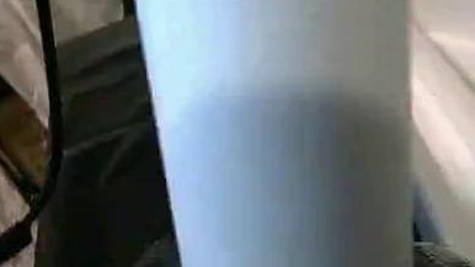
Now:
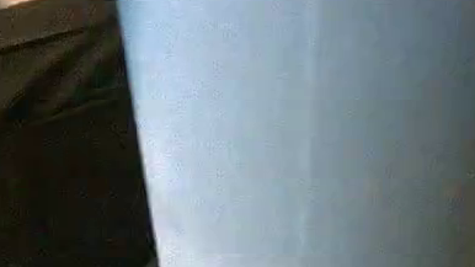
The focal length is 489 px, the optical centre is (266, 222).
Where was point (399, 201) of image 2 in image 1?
out of view
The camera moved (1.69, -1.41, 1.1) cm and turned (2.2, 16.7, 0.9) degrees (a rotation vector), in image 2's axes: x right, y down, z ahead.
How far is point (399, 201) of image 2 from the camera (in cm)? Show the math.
Same point in image 1: out of view, so can't triangulate
Estimated depth: about 4.6 cm
